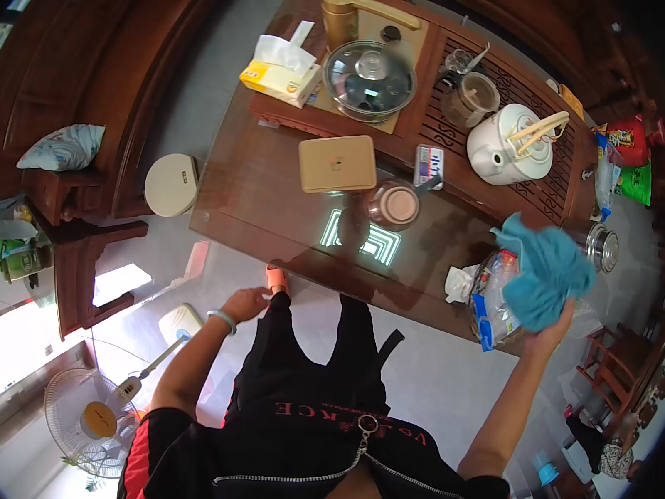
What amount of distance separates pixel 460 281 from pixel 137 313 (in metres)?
1.901

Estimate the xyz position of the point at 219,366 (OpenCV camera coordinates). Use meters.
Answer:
(-0.649, 0.687, 1.271)

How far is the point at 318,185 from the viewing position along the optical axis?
1.397 ft

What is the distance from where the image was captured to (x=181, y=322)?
47.96 inches

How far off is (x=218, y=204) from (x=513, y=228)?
0.702 metres

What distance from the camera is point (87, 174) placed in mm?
667

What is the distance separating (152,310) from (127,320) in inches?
15.89

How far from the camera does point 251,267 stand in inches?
48.91

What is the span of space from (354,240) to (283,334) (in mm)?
609

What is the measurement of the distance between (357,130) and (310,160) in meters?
0.138

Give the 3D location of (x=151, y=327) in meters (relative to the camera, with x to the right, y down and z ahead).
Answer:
(-1.170, 0.508, 1.294)

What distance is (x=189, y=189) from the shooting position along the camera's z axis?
0.781m

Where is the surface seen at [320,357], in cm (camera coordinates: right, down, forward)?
(-4.8, 49.8, 110.2)

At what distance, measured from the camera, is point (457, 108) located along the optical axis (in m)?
0.398

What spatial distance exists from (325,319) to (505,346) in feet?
2.645

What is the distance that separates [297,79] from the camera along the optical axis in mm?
393

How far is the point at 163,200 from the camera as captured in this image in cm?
77.1

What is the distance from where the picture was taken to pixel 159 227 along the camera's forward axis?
3.780ft
